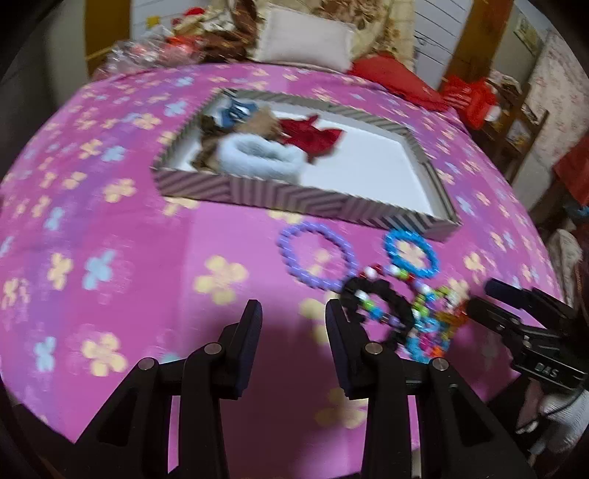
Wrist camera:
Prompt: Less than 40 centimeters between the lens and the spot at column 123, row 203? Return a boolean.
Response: True

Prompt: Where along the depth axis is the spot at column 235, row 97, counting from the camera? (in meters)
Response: 0.300 meters.

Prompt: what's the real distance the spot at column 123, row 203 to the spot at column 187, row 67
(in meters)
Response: Around 0.615 meters, point to point.

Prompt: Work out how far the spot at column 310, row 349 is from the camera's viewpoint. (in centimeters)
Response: 15.1 centimeters from the camera.

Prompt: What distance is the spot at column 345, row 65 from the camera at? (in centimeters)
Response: 69.2 centimeters.

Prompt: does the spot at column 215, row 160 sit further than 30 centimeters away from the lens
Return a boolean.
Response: False

